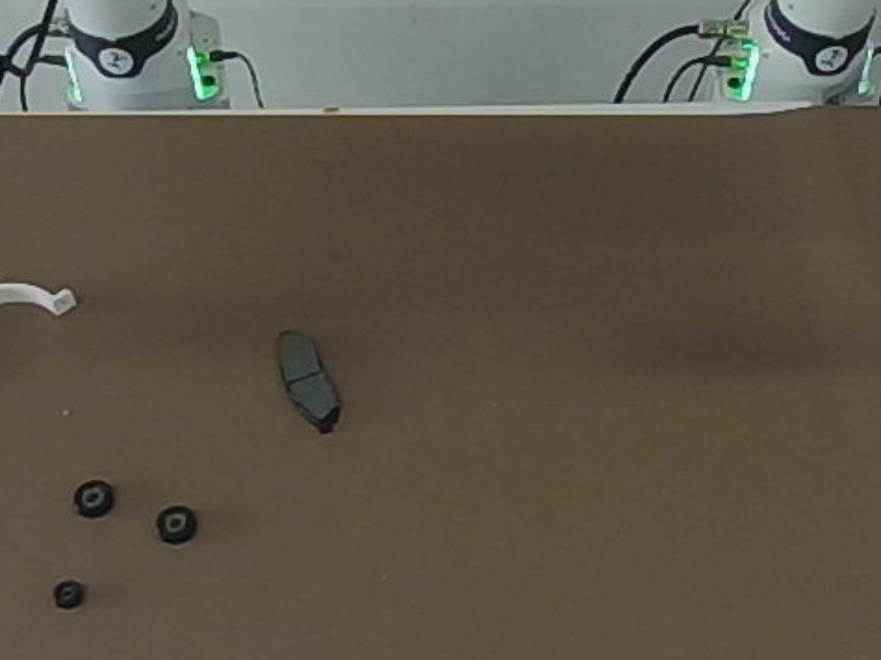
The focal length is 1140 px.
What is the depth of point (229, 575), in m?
0.924
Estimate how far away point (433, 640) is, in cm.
89.9
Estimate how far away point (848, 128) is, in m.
1.236
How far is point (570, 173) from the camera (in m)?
1.200
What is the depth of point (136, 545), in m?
0.941
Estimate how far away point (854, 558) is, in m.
0.944
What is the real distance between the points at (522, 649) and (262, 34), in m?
1.356
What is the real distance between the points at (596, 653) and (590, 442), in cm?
19.1
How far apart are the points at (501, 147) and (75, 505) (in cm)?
56.3
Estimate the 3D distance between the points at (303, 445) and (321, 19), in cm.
112.7
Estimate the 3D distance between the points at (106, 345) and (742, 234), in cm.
62.9
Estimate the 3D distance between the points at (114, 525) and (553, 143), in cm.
59.5
